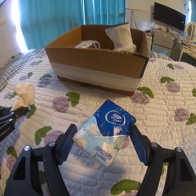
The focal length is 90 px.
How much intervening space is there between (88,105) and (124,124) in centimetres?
10.5

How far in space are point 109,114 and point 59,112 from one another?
12.1cm

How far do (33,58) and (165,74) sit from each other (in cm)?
60.5

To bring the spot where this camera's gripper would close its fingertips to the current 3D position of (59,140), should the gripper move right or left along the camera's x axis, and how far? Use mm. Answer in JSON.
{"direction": "left", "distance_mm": 46}

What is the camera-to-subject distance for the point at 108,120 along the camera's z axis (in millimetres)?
103

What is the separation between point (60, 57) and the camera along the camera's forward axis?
0.554 feet

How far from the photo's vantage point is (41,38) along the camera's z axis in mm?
878

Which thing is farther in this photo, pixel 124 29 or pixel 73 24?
pixel 73 24

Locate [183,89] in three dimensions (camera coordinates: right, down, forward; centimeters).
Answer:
(24.1, -2.7, 18.0)

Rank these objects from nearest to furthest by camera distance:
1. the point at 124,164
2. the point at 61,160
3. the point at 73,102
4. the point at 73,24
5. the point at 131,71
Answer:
the point at 61,160, the point at 124,164, the point at 131,71, the point at 73,102, the point at 73,24

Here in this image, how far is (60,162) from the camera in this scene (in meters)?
0.058

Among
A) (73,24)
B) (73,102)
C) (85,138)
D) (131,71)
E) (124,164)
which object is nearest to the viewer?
(85,138)

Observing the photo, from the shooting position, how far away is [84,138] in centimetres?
9.3

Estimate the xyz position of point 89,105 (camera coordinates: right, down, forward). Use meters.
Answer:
(-0.018, 0.017, 0.191)

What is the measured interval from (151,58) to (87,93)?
0.291 m

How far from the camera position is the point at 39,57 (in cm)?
39.5

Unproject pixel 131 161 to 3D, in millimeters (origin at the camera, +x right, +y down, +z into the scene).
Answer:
(51, 101, 115)

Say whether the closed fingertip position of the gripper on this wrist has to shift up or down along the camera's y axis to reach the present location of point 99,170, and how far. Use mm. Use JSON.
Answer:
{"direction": "down", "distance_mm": 67}

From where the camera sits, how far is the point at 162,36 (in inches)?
40.72

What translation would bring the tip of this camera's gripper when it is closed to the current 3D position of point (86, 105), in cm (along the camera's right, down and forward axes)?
(-3.2, -2.5, 6.4)

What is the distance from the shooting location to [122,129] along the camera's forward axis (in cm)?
9.9

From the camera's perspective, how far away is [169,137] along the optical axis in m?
0.126

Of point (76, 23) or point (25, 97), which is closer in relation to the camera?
point (25, 97)

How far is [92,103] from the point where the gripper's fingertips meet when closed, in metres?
0.077

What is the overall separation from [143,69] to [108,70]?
2.44 inches

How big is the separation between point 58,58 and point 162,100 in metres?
0.256

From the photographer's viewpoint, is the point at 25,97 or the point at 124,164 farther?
the point at 25,97
